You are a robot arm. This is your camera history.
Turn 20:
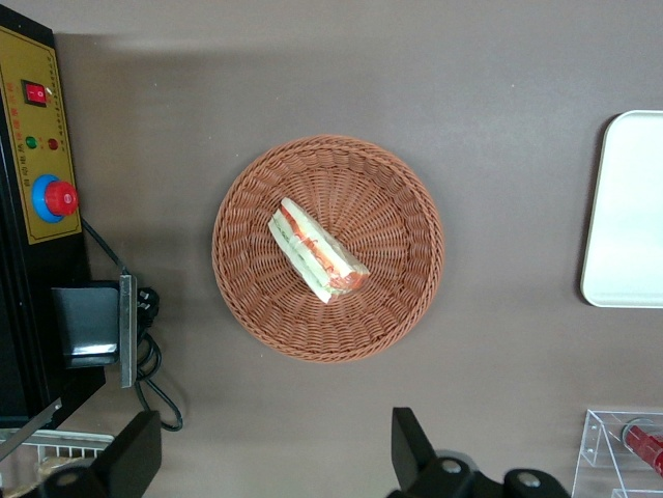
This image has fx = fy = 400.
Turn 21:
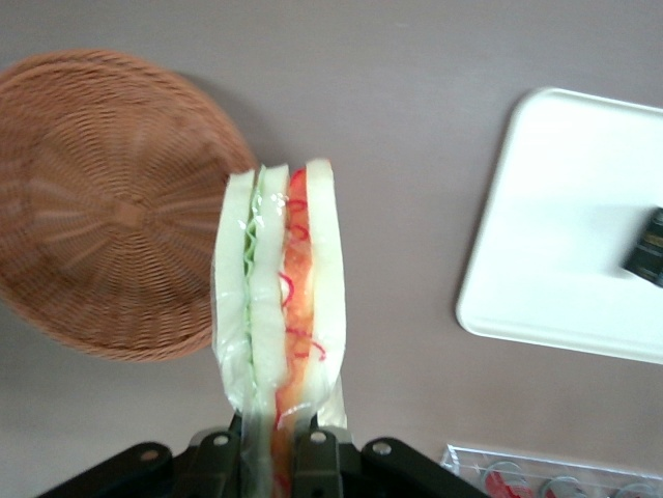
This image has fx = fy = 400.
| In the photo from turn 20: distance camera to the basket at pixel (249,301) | 21.5 inches |
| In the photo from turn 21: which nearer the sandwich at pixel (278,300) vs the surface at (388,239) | the sandwich at pixel (278,300) |
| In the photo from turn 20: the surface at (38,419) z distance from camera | 17.9 inches |
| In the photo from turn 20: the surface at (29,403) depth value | 17.9 inches |
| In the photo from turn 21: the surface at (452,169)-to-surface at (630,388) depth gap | 3.3 inches |
